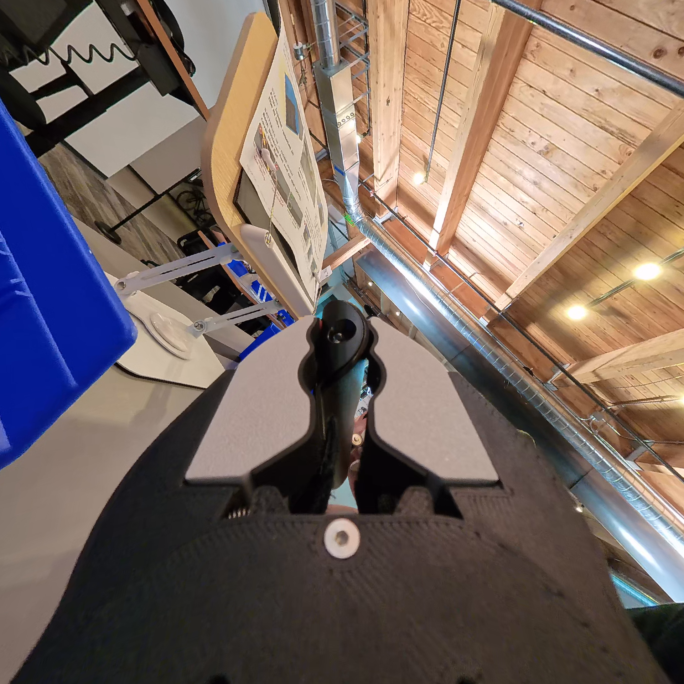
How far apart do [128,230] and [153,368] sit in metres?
3.962

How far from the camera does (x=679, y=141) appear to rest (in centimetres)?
158.2

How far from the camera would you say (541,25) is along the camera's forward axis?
1501 mm

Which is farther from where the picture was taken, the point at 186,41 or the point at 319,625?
the point at 186,41

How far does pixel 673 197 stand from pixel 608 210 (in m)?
0.346

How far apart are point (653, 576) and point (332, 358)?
5960mm

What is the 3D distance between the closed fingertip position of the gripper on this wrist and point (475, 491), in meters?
0.097

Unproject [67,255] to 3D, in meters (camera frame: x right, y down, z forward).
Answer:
(-0.112, -0.035, 0.117)

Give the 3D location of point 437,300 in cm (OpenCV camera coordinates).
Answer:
(140.8, -61.1, 422.4)

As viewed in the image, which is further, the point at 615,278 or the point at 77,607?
the point at 615,278

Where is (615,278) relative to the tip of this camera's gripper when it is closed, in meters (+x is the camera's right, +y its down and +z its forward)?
(2.533, -0.576, 2.519)

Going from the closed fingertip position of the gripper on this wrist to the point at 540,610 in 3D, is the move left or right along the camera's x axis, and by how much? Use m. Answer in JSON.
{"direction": "right", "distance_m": 0.028}

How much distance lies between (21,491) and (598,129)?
3.214 m

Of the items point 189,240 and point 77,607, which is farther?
point 189,240

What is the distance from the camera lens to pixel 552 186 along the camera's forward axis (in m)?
2.598

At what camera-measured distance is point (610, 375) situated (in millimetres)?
2928

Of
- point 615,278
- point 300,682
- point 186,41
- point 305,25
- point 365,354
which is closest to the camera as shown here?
point 300,682

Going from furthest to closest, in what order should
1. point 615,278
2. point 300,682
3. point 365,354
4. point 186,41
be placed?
point 186,41 > point 615,278 > point 365,354 > point 300,682

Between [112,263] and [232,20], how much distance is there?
478.8cm

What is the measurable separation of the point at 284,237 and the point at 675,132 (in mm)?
2374

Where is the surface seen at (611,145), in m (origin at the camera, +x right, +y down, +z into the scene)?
(1.943, -1.419, 2.069)

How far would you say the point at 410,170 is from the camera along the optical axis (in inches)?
158.77

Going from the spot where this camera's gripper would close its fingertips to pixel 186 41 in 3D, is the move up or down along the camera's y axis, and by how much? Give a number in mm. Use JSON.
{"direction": "up", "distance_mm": 3362}

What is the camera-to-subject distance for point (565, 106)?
213.8 cm

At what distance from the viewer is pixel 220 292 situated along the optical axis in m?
2.747

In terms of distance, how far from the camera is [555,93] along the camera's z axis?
2.140m

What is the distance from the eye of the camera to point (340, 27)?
10.639ft
